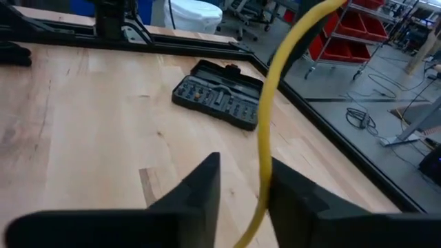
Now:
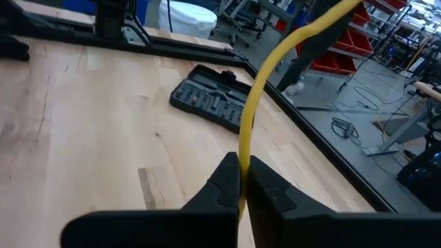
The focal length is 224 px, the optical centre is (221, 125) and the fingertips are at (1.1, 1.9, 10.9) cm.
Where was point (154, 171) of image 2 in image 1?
[155, 171]
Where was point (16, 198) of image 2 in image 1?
[15, 204]
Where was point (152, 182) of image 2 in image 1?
[154, 183]
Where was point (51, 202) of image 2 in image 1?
[50, 207]
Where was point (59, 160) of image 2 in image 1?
[59, 164]
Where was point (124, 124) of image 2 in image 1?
[125, 124]
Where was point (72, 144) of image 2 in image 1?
[72, 147]
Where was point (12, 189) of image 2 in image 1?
[11, 194]
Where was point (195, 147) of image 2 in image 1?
[198, 144]
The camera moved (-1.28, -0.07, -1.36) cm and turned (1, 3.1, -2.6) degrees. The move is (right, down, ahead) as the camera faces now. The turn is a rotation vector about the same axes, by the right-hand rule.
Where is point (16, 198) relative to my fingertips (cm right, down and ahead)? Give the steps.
In image 1: (15, 204)
Lens distortion: small
Corrected for the turn = (15, 204) rotated by (-1, -3.1, 2.6) degrees = (-14, 203)
Parallax in x = -14 − 16 = -30 px
Pixels from centre = -14 − 221 = -235 px
Depth = (focal length × move right − pixels from centre × move ahead) ÷ parallax = (224 × (-1.28) − (-235) × (-1.36)) ÷ (-30) = (-286.72 − 319.6) ÷ (-30) = -606.32 ÷ (-30) = 20.2 cm
Right of the camera ≈ -18.7 cm
Down from the camera ≈ 6.7 cm
Offset = (right, down, depth) − fingertips = (-18.7, 6.7, 20.2) − (1.1, 1.9, 10.9) = (-19.8, 4.8, 9.3) cm
Is that point where the fingertips would close? no
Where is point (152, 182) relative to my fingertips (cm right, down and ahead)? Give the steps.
In image 1: (154, 183)
Lens distortion: small
Corrected for the turn = (154, 183) rotated by (-1, -3.1, 2.6) degrees = (137, 185)
Parallax in x = 137 − 152 = -15 px
Pixels from centre = 137 − 221 = -84 px
Depth = (focal length × move right − pixels from centre × move ahead) ÷ parallax = (224 × (-1.28) − (-84) × (-1.36)) ÷ (-15) = (-286.72 − 114.24) ÷ (-15) = -400.96 ÷ (-15) = 26.7 cm
Right of the camera = (x − centre x) × depth ÷ focal length = (152 − 221) × 26.7 ÷ 224 = -8.2 cm
Down from the camera = (y − centre y) × depth ÷ focal length = (182 − 125) × 26.7 ÷ 224 = 6.8 cm
Offset = (right, down, depth) − fingertips = (-8.2, 6.8, 26.7) − (1.1, 1.9, 10.9) = (-9.3, 4.9, 15.8) cm
Is that point where the fingertips would close? no
